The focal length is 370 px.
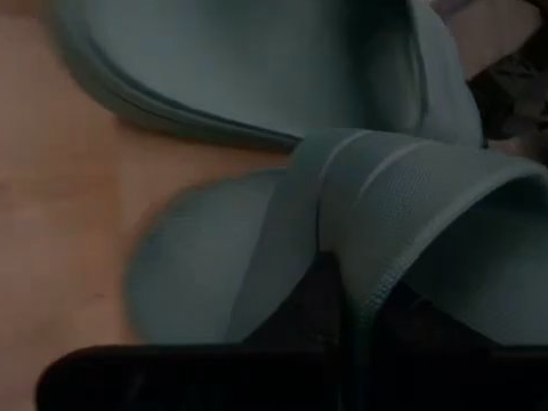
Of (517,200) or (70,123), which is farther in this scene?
(70,123)

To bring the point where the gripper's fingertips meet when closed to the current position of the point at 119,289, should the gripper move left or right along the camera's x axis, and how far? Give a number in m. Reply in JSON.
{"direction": "left", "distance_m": 0.124}

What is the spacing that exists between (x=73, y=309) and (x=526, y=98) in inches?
16.52

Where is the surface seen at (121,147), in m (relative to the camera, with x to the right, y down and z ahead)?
(-0.107, -0.041, 0.271)

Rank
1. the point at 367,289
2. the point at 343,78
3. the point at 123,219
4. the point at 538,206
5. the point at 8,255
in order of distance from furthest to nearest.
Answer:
the point at 343,78 → the point at 123,219 → the point at 8,255 → the point at 538,206 → the point at 367,289

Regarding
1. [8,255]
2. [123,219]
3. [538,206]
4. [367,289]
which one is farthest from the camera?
[123,219]

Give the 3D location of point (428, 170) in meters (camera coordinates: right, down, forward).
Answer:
(0.040, -0.009, 0.093)

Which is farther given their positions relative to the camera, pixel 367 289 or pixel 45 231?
pixel 45 231

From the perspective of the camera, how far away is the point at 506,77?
34.0cm

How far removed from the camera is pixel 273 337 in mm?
60

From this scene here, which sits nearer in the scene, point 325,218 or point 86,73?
point 325,218

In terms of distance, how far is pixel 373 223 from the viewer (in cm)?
9.1

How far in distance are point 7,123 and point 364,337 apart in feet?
0.84

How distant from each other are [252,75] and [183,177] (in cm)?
10.2

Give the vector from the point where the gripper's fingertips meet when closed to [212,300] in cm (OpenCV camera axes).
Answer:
(-6.3, 4.8, 16.1)

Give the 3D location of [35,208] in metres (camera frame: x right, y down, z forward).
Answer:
(-0.147, 0.002, 0.242)

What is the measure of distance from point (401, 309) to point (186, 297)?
0.22 metres

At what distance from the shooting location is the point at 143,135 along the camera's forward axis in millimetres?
279

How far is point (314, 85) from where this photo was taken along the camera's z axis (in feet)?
1.10

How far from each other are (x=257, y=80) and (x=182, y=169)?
0.319 ft

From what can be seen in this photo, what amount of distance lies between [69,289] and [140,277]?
4.2 cm

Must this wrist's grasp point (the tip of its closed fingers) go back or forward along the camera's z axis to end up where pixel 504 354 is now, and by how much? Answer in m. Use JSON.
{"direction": "back", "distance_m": 0.075}

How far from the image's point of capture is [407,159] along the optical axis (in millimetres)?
102

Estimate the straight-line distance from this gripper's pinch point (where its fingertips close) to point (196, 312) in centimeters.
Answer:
18.3

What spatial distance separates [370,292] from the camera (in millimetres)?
76

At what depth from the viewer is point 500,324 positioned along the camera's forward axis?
11.2cm

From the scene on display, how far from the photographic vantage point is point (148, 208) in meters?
0.28
